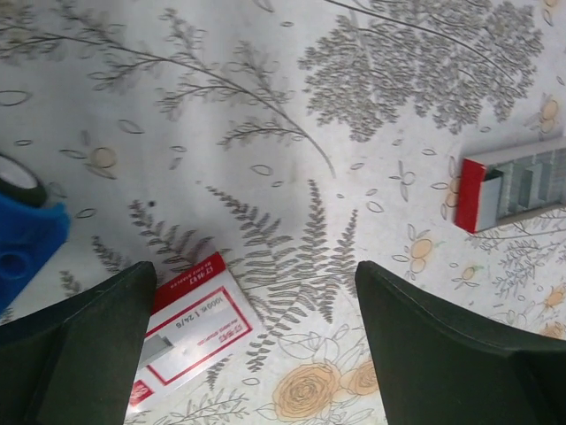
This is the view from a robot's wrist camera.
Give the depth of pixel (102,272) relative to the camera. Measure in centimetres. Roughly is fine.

14 centimetres

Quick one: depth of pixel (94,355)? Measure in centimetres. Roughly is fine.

9 centimetres

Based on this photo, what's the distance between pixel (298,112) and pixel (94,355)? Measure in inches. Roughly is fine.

4 inches

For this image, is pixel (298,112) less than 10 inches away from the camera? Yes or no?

yes

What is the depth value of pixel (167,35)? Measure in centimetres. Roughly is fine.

12 centimetres

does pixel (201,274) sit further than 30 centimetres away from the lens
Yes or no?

no

